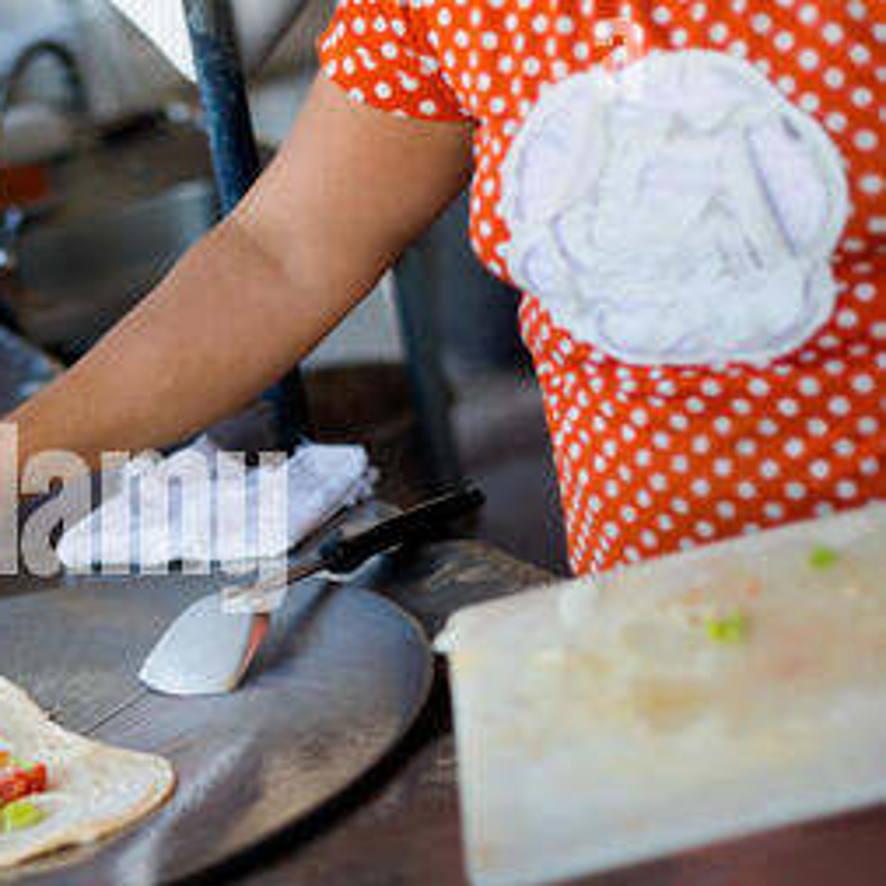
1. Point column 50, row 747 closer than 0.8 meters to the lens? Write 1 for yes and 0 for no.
0
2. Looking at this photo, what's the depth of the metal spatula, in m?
1.87
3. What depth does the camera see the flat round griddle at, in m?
1.93
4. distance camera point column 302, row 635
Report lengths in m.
1.89
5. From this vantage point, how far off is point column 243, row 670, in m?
1.85
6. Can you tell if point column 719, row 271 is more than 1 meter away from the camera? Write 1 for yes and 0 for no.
1
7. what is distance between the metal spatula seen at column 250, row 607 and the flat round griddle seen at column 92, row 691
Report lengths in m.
0.13
